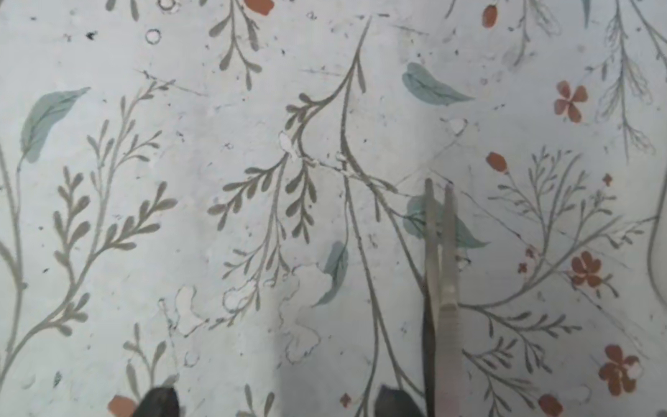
Guess how far point (x=57, y=101) is from the lens. Measure in inches. Number only.
=> 5.7
Quick one: point (x=560, y=195) or point (x=210, y=176), which is farther out from the camera?
=> point (x=560, y=195)
From point (x=157, y=78), how far is the grey metal tweezers at (x=439, y=291)? Measure in inches. Number only.
=> 4.7
